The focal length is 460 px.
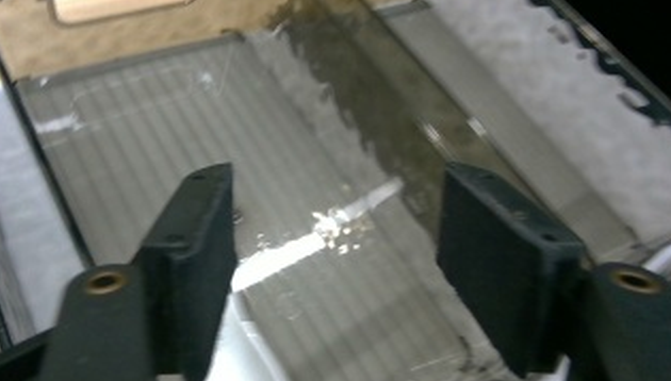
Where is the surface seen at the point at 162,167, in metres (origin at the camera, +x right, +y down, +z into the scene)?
(-0.094, -0.013, 0.245)

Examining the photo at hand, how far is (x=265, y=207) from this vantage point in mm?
254

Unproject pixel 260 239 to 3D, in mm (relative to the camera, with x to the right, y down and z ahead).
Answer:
(-40, 26, 244)

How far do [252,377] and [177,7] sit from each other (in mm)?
214

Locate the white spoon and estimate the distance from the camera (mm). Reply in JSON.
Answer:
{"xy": [243, 367], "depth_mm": 198}

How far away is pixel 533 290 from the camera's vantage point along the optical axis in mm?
73

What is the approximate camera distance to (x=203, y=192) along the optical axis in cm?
8.9

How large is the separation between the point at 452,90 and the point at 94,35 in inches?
9.95

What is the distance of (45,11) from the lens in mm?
218

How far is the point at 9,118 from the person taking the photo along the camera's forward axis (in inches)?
9.01

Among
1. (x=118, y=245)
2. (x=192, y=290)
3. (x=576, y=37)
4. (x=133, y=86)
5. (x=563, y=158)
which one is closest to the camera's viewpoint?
(x=192, y=290)

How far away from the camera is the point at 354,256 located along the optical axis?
258mm

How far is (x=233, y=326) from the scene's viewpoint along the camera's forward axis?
0.674 ft

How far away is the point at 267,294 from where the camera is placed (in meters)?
0.230

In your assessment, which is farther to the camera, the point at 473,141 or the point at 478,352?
the point at 478,352

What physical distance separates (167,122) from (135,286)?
21.5cm

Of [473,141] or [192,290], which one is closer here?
[192,290]

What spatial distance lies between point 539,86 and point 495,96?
3.2cm
